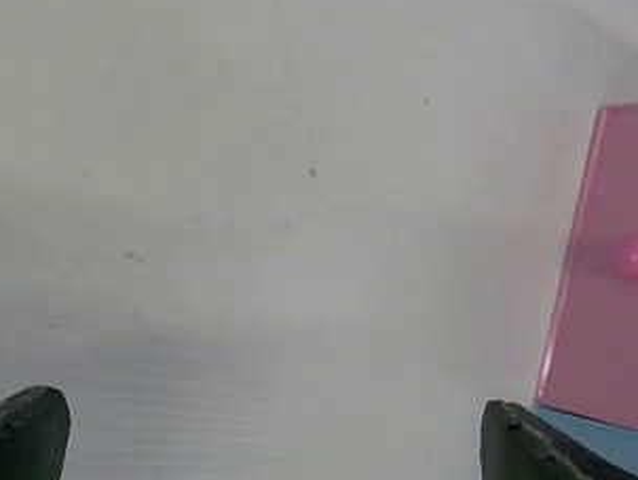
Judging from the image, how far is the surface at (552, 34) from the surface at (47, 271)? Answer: Roughly 25.5 centimetres.
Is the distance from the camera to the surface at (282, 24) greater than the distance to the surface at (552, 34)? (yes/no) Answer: No.
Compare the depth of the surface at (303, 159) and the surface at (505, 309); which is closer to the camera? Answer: The surface at (303, 159).
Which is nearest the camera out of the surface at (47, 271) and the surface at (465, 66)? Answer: The surface at (47, 271).
